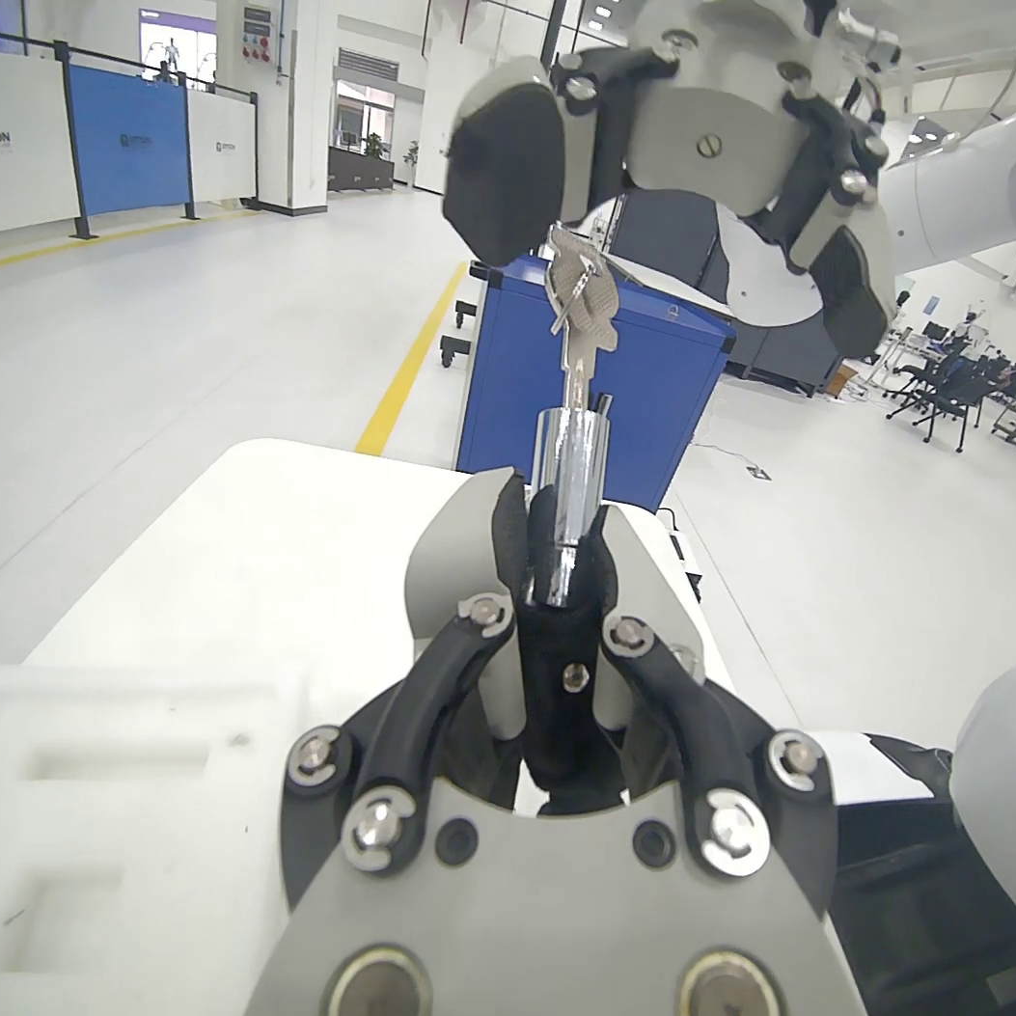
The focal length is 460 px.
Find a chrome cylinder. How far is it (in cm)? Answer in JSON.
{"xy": [572, 440], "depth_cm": 11.8}
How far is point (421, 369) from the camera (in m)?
2.541
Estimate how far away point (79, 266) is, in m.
2.525
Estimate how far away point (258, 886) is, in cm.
22.6
